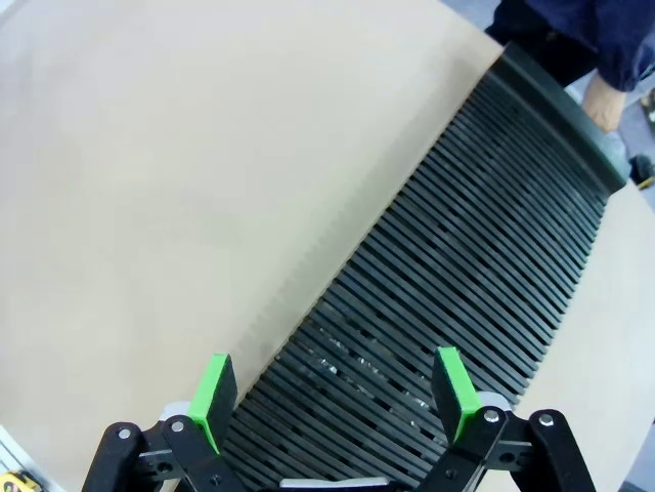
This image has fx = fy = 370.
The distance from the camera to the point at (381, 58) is 31 cm.
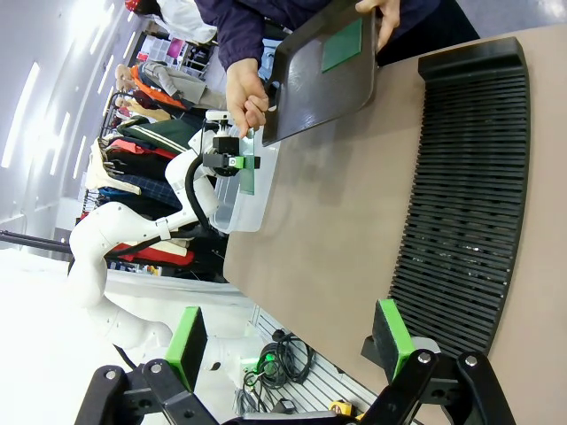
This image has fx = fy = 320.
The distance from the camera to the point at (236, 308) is 213 cm.
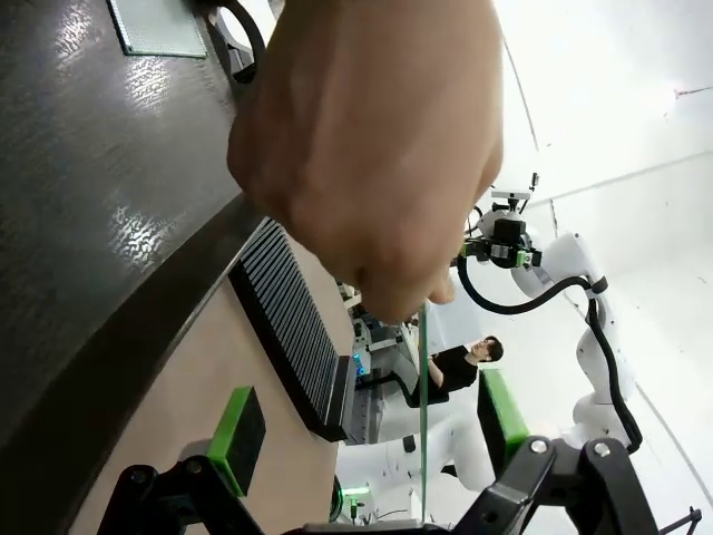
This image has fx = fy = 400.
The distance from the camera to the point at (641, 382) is 292 cm.
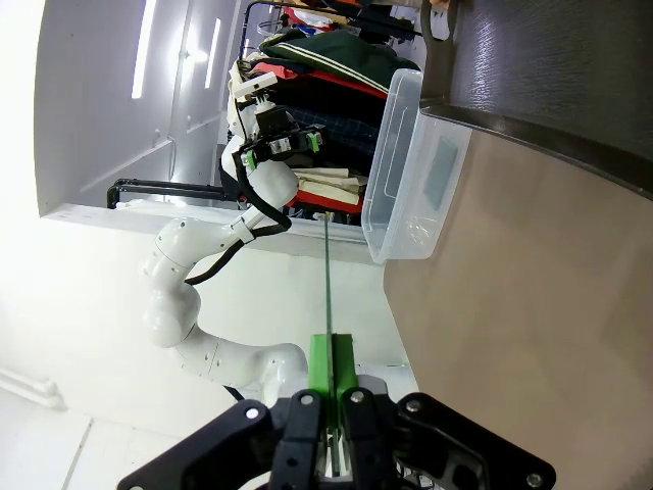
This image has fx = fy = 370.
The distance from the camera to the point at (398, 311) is 77 cm.
